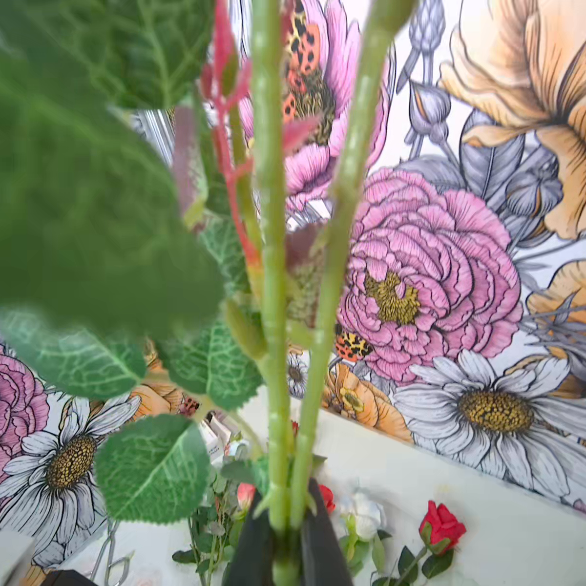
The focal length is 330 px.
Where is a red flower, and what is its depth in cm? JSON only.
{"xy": [440, 530], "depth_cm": 47.3}
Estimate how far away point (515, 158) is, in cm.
36.7
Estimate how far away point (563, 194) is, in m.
0.353
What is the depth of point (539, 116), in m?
0.341
